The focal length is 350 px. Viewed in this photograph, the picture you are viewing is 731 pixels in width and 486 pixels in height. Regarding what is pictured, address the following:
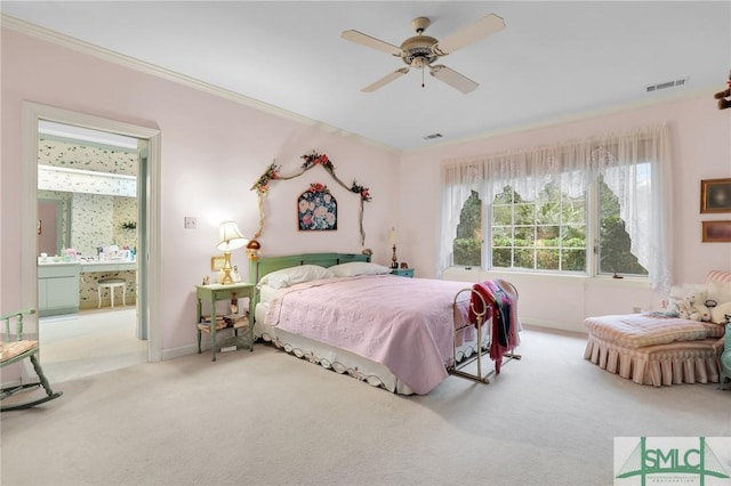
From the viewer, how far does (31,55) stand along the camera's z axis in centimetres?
269

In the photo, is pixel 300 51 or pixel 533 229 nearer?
pixel 300 51

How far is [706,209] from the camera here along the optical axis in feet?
11.9

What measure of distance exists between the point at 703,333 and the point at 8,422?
5.19 metres

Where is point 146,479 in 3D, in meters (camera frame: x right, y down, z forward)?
(-1.07, 1.16, 1.70)

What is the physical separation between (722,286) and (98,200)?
28.0ft

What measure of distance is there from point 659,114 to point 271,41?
420 cm

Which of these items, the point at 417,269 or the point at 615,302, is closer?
the point at 615,302

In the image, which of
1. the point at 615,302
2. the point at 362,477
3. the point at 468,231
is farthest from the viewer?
the point at 468,231

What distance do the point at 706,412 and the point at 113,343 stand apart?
534 centimetres

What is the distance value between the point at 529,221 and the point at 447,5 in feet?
11.2

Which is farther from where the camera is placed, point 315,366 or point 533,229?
point 533,229

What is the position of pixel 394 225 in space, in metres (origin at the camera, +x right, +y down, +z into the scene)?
(0.52, -0.32, 6.19)

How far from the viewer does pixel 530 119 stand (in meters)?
4.54

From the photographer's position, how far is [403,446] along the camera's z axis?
1983 millimetres

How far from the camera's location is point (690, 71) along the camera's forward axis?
323cm

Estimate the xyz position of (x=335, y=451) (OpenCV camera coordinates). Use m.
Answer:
(-0.17, 1.17, 1.94)

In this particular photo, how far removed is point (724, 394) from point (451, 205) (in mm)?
3607

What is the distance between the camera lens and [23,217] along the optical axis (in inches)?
105

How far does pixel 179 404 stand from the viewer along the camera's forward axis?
2461mm

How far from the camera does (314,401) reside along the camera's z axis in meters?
2.54

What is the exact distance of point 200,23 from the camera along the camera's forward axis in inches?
101

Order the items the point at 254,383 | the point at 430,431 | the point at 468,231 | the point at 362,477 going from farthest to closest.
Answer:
1. the point at 468,231
2. the point at 254,383
3. the point at 430,431
4. the point at 362,477
